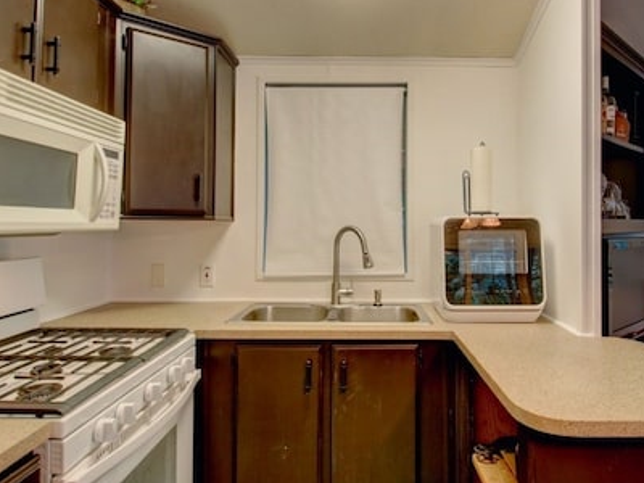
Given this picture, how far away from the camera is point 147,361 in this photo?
1.33 meters

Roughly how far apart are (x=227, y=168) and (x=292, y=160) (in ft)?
1.03

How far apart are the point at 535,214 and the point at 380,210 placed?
2.40 feet

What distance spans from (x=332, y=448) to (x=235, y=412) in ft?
1.26

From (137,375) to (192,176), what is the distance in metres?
0.88

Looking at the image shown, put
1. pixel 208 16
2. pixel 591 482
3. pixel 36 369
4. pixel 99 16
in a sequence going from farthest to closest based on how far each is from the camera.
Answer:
pixel 208 16
pixel 99 16
pixel 36 369
pixel 591 482

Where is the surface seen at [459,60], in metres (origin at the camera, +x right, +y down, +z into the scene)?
(0.70, -0.92, 2.08)

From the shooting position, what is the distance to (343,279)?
2.21 metres

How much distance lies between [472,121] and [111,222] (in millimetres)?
1657

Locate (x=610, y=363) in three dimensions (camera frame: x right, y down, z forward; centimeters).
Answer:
(80, 33, 114)

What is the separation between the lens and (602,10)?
5.44 feet

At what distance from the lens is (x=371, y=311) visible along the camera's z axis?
2.12 meters

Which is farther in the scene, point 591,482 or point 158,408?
point 158,408

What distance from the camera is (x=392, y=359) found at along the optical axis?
64.9 inches

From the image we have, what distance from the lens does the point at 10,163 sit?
45.3 inches

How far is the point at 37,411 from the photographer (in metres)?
1.00

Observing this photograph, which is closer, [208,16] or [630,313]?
[630,313]

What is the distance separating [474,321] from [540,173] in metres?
0.69

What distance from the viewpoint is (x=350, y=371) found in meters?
1.67

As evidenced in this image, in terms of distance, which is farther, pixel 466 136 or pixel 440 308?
pixel 466 136

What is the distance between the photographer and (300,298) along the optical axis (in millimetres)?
2241

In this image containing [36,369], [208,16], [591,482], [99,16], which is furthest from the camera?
[208,16]

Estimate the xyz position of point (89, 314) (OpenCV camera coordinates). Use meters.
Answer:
(-0.98, 0.30, 2.03)
